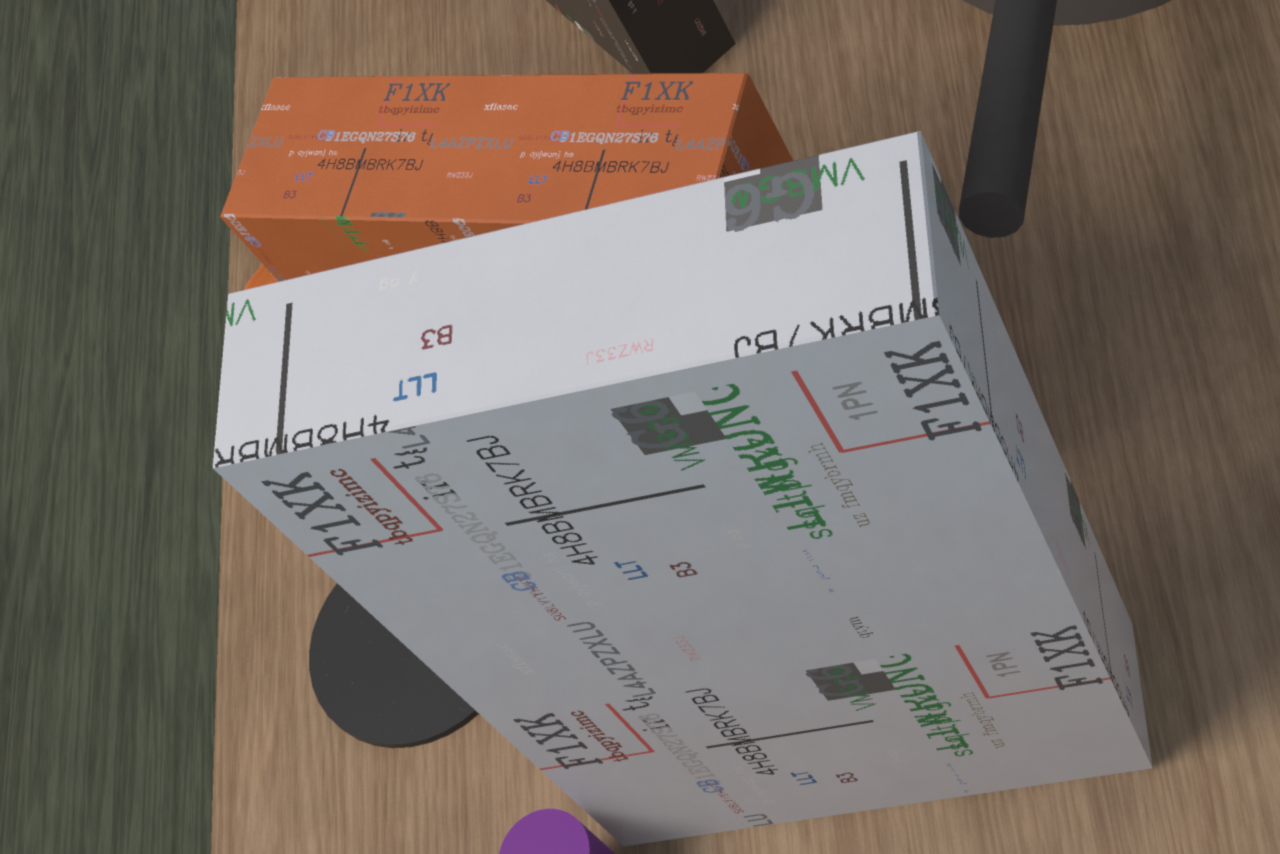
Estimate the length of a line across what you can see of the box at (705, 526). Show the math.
True span ≈ 20.6 cm
Edges: (364, 607), (1055, 445)
Span in the image = √((1055 − 364)² + (607 − 445)²) = 710 px
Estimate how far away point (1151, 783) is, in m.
0.77
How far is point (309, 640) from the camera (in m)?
0.92
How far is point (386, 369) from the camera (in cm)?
57.9
